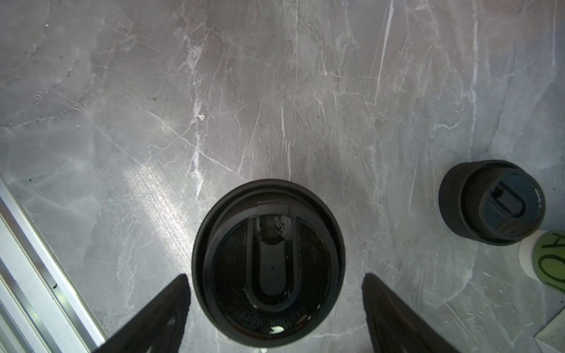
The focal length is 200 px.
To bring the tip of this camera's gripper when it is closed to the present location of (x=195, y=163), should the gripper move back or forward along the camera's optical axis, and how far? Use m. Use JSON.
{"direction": "forward", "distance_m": 0.125}

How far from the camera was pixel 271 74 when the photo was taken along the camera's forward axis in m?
0.231

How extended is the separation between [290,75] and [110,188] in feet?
0.749

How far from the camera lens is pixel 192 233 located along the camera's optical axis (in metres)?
0.217

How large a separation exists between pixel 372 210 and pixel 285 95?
0.542 ft

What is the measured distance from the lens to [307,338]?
22.4cm

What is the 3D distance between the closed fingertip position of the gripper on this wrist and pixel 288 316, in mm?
22

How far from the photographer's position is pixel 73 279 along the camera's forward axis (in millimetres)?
204

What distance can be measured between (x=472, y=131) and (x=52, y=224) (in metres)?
0.494

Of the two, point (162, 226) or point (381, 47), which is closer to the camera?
point (162, 226)

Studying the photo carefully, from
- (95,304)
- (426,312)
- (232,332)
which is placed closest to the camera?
(232,332)

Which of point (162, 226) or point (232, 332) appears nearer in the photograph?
point (232, 332)

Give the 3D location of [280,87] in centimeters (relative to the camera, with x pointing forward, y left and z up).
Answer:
(23.2, -0.6, 9.1)

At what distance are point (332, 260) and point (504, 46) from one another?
1.227 ft

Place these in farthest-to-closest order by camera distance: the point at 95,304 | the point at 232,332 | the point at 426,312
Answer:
1. the point at 426,312
2. the point at 95,304
3. the point at 232,332

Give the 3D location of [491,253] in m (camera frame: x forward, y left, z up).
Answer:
(0.250, -0.272, -0.098)

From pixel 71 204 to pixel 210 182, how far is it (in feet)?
0.467

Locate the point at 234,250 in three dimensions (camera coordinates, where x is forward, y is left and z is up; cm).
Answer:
(10.2, 2.1, -3.8)

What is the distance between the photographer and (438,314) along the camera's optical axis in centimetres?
24.0

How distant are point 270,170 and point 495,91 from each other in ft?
1.022

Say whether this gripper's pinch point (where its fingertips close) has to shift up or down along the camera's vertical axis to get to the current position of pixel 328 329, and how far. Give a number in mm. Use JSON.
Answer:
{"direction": "down", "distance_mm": 120}

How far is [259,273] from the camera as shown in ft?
0.334

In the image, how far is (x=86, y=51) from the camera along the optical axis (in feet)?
0.698

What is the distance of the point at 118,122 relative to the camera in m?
0.214

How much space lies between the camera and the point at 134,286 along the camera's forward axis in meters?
0.209

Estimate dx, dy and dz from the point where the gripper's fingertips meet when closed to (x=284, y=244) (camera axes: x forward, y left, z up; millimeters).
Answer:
(8, -6, 15)

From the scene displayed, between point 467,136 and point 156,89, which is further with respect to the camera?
point 467,136
